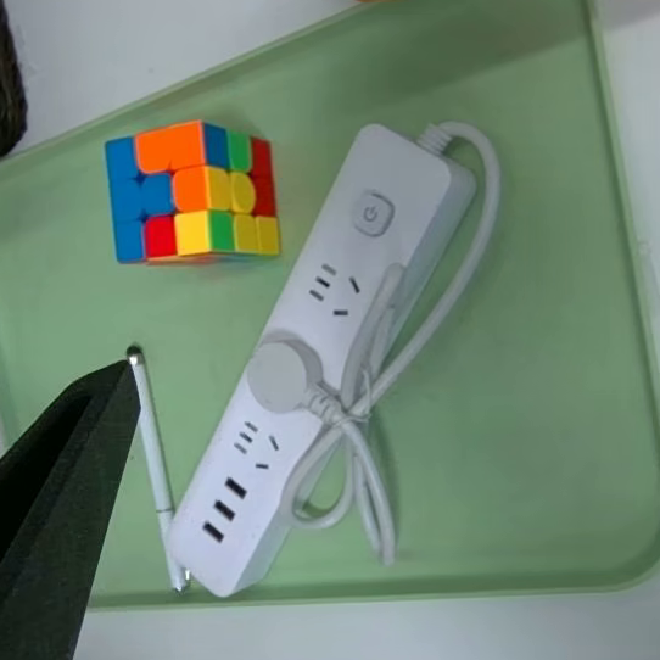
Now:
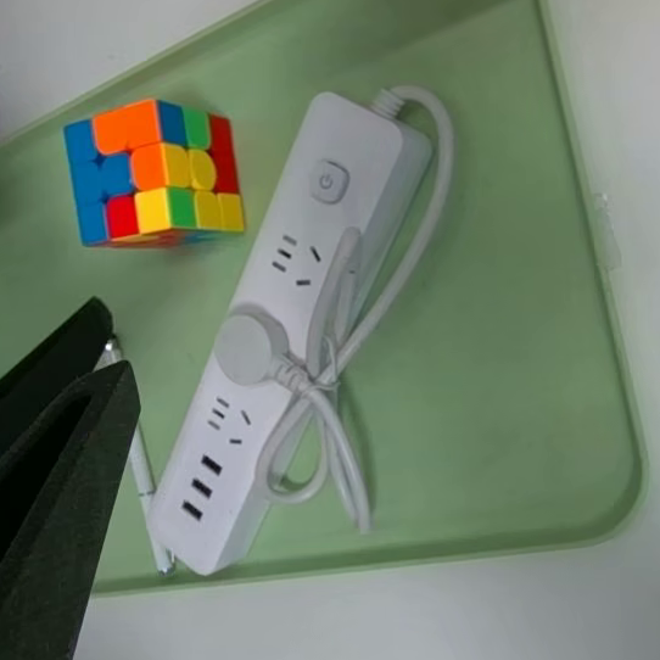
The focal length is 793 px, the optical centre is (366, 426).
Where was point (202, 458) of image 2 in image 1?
[227, 480]
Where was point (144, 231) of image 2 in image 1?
[182, 253]
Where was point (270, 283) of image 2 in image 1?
[307, 311]
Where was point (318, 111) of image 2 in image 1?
[365, 143]
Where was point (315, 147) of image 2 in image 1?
[361, 179]
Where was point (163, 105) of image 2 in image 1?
[208, 127]
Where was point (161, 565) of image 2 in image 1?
[175, 582]
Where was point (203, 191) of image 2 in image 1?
[243, 215]
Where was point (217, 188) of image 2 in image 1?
[255, 211]
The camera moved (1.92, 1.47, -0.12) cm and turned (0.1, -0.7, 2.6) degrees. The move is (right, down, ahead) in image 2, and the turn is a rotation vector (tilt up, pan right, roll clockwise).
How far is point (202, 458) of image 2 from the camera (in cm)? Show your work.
Same point in image 1: (227, 480)
Lens distortion: small
Corrected for the turn = (227, 480) rotated by (-0.1, 0.7, -2.6) degrees = (240, 487)
Disparity in x = 240 - 202 = 38 px
Pixels from centre = 240 - 366 = -126 px
Depth = (focal length * move right - pixels from centre * move ahead) / disparity = (793 * 1.92 - (-126) * (-0.12)) / 38 = (1522.56 - 15.12) / 38 = 1507.44 / 38 = 39.7 cm
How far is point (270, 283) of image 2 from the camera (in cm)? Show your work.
Same point in image 1: (307, 311)
Lens distortion: small
Corrected for the turn = (307, 311) rotated by (-0.1, 0.7, -2.6) degrees = (312, 315)
Disparity in x = 312 - 270 = 42 px
Pixels from centre = 312 - 366 = -54 px
Depth = (focal length * move right - pixels from centre * move ahead) / disparity = (793 * 1.92 - (-54) * (-0.12)) / 42 = (1522.56 - 6.48) / 42 = 1516.08 / 42 = 36.1 cm
